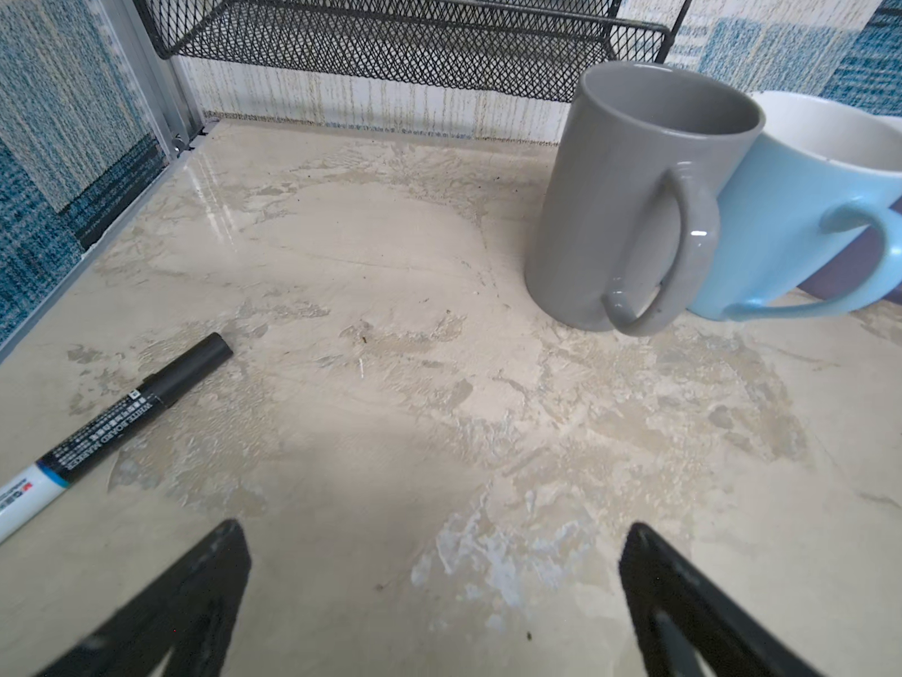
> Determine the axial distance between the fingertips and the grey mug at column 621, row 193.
Something like 0.114 metres.
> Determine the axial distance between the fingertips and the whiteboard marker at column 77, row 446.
Something like 0.062 metres.
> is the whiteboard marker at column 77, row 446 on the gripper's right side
Nope
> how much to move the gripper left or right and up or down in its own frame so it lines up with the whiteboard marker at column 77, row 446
Move the gripper 0.150 metres to the left and 0.026 metres down.
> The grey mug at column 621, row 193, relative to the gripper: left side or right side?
For the grey mug at column 621, row 193, it's right.
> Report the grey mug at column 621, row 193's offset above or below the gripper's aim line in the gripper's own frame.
The gripper's vertical error to the grey mug at column 621, row 193, expressed in its own frame, is 0.061 metres up.
